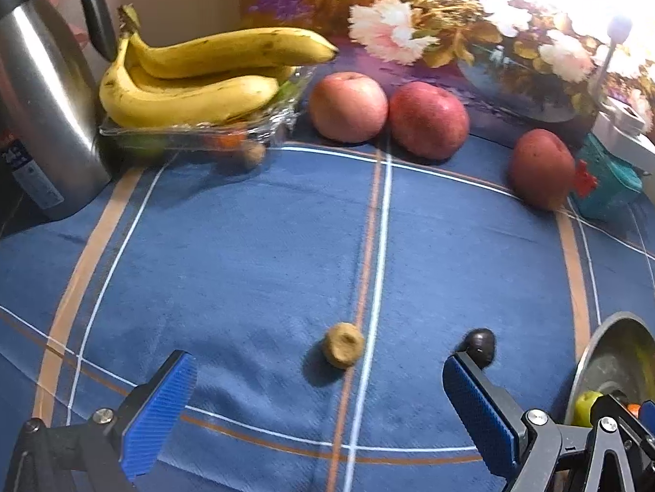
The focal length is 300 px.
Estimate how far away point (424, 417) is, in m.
0.161
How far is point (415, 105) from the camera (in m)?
0.223
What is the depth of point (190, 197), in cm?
22.9
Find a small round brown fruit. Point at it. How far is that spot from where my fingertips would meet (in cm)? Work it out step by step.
Where the fingertips would meet: pixel (316, 341), depth ≈ 13.1 cm
Small round brown fruit: pixel (342, 344), depth ≈ 16.3 cm
Ahead = object depth - fingertip depth = 16.3 - 13.1 = 3.2 cm
Right of the fingertips ≈ 1.5 cm
Down from the fingertips ≈ 1.0 cm
Total distance = sqrt(ahead^2 + right^2 + down^2) = sqrt(3.2^2 + 1.5^2 + 1.0^2) = 3.7 cm
